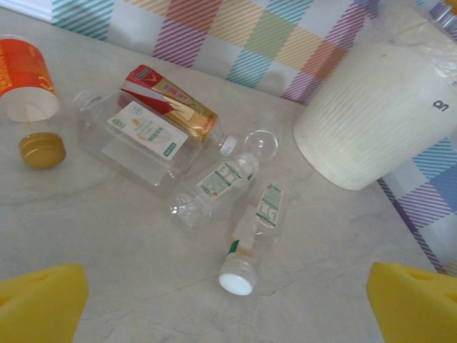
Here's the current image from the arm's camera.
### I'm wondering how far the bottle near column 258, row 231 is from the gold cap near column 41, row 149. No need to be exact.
approx 245 mm

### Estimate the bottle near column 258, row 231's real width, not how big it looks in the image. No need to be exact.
Best guess: 50 mm.

